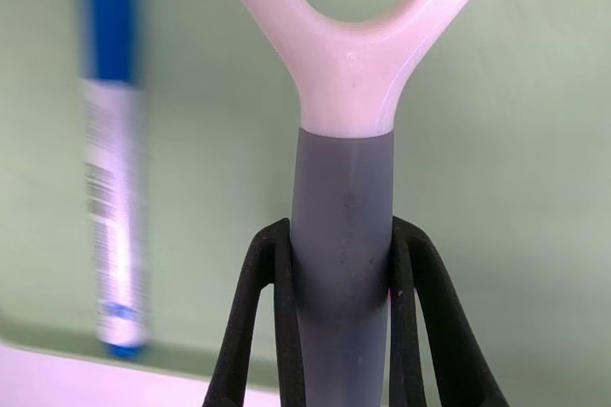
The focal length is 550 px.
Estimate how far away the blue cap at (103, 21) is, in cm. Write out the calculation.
Real size ≈ 1.6 cm
Endpoints: (85, 22), (135, 20)
Size in the image = sqrt((135 - 85)^2 + (22 - 20)^2) = 50 px
Depth = focal length * real size / size in the image = 550 * 1.6 / 50 = 17.6 cm
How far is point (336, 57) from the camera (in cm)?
8.4
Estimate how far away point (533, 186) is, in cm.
17.9
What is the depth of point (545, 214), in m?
0.18
